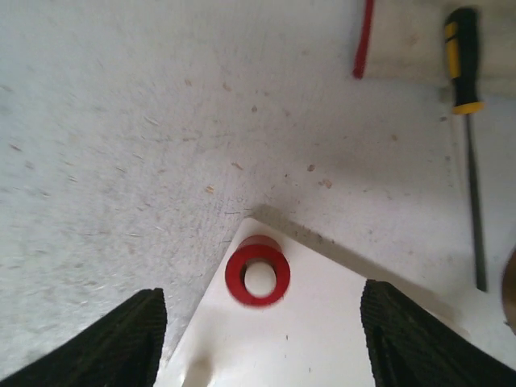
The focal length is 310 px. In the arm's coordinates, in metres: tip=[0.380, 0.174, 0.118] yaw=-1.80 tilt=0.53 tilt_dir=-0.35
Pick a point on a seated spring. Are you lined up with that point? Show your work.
Seated spring: at (258, 276)
Where the gripper would land: (254, 274)
Offset right in the picture: about 0.001 m
Offset up in the picture: about -0.001 m
Picture right, in the arm's axes = (cos(yaw), sin(yaw)) = (cos(-1.80), sin(-1.80)) = (-0.227, -0.974)
Picture up, in the arm's axes = (-sin(yaw), cos(yaw)) = (0.974, -0.227)
Move = offset right * picture right + offset up * picture up = 0.001 * (-0.227, -0.974) + (-0.001) * (0.974, -0.227) = (-0.001, -0.001) m
Goal = tip + move = (0.380, 0.174) + (-0.001, -0.001) = (0.379, 0.173) m
Distance to move = sqrt((-0.001)^2 + (-0.001)^2) = 0.001 m
Lined up (within 0.02 m)? 0.001 < 0.02, so yes
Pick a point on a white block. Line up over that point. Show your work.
White block: at (322, 339)
Where the gripper would land: (254, 274)
Offset right in the picture: about 0.044 m
Offset up in the picture: about -0.053 m
Picture right, in the arm's axes = (cos(yaw), sin(yaw)) = (cos(-1.80), sin(-1.80)) = (-0.227, -0.974)
Picture up, in the arm's axes = (-sin(yaw), cos(yaw)) = (0.974, -0.227)
Move = offset right * picture right + offset up * picture up = 0.044 * (-0.227, -0.974) + (-0.053) * (0.974, -0.227) = (-0.062, -0.031) m
Goal = tip + move = (0.380, 0.174) + (-0.062, -0.031) = (0.318, 0.143) m
Distance to move = sqrt((-0.062)^2 + (-0.031)^2) = 0.069 m
Already lined up (within 0.02 m)? 0.069 >= 0.02, so no
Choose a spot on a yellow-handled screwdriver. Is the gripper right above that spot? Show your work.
Yellow-handled screwdriver: at (463, 60)
Where the gripper would land: (254, 274)
Offset right in the picture: about 0.127 m
Offset up in the picture: about 0.116 m
Picture right, in the arm's axes = (cos(yaw), sin(yaw)) = (cos(-1.80), sin(-1.80)) = (-0.227, -0.974)
Picture up, in the arm's axes = (-sin(yaw), cos(yaw)) = (0.974, -0.227)
Move = offset right * picture right + offset up * picture up = 0.127 * (-0.227, -0.974) + 0.116 * (0.974, -0.227) = (0.084, -0.150) m
Goal = tip + move = (0.380, 0.174) + (0.084, -0.150) = (0.464, 0.024) m
Distance to move = sqrt(0.084^2 + (-0.150)^2) = 0.172 m
Lined up (within 0.02 m)? 0.172 >= 0.02, so no
